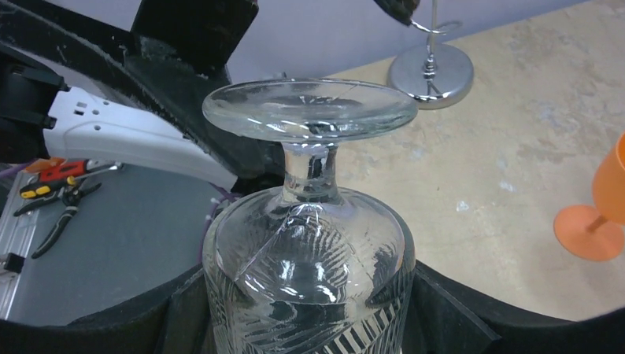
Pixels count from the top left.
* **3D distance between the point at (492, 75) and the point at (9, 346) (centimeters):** 67.1
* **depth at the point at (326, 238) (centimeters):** 9.1
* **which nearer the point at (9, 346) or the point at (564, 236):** point at (9, 346)
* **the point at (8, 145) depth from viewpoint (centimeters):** 32.0
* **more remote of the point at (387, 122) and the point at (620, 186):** point at (620, 186)
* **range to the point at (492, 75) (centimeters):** 58.3
